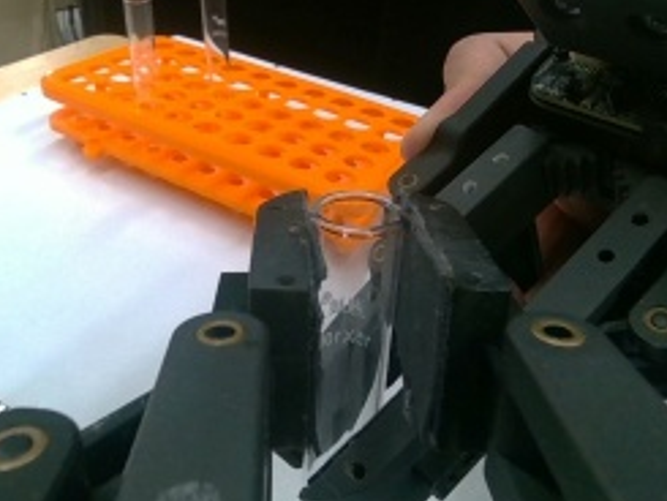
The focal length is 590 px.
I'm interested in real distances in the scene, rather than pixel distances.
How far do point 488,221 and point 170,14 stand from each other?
4.811ft

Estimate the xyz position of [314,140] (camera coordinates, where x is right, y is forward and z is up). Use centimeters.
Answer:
(-1.2, 34.8, 6.5)

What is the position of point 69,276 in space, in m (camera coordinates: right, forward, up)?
(-0.138, 0.298, -0.014)

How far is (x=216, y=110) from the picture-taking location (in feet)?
1.195

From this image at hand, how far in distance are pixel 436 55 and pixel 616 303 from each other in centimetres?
105.7

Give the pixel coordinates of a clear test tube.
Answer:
(352, 317)

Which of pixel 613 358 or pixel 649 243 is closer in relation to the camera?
pixel 613 358

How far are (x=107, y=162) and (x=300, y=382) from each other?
350 mm

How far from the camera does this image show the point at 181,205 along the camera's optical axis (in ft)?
1.187

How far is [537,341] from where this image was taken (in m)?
0.070

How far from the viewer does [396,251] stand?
0.098 metres

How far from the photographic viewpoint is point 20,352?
255 millimetres

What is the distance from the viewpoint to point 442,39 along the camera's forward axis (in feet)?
3.505

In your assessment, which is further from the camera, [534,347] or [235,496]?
[534,347]

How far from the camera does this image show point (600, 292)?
0.105 meters

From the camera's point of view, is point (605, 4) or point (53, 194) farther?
point (53, 194)

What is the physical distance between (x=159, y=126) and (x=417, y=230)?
0.933 ft

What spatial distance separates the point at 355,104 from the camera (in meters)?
0.395
